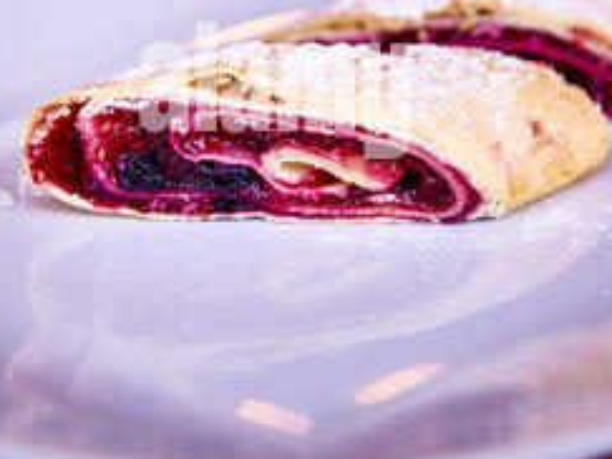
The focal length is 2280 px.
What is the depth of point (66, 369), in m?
0.338
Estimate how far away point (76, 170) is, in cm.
39.6
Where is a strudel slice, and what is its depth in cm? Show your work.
Position in the image: (316, 134)
Edges: (23, 145), (608, 129)
Size in the image = √((608 − 23)² + (145 − 129)²) = 585 px
Real size ≈ 10.0 cm
Distance from the camera = focal length × real size / size in the image = 2280 × 10.0 / 585 = 39.0 cm
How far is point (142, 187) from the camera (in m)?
0.393
